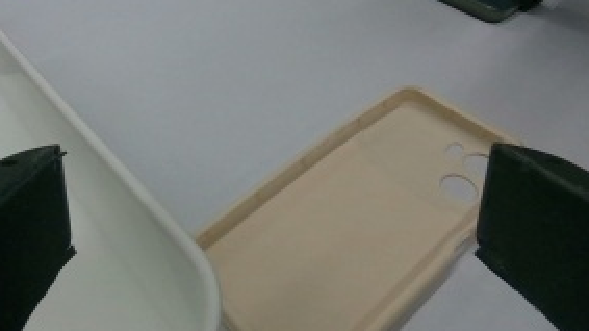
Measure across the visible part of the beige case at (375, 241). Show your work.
Real span: about 8.7 cm
Edges: (306, 154), (422, 299)
Span in pixels = sqrt((422 - 306)^2 + (299 - 154)^2) = 186 px
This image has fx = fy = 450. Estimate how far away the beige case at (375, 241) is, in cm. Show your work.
Depth = focal length * real span / span in pixels = 450 * 8.7 / 186 = 21.0 cm
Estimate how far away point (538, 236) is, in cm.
8.0
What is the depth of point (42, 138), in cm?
22.7
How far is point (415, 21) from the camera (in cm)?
33.3
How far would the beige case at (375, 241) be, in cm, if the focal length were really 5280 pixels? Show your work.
Depth = focal length * real span / span in pixels = 5280 * 8.7 / 186 = 247.0 cm
